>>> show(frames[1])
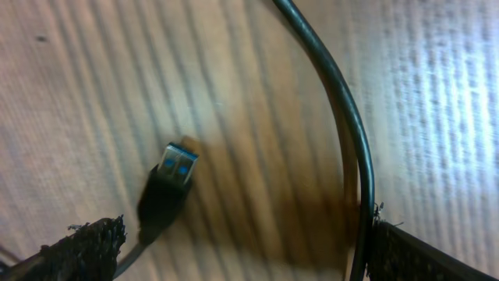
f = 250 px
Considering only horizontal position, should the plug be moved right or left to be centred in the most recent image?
Right
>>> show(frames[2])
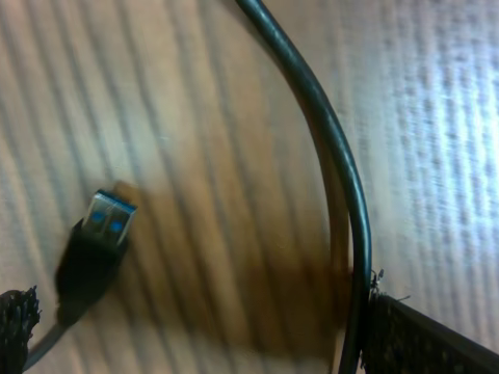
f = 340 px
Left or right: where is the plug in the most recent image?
Left
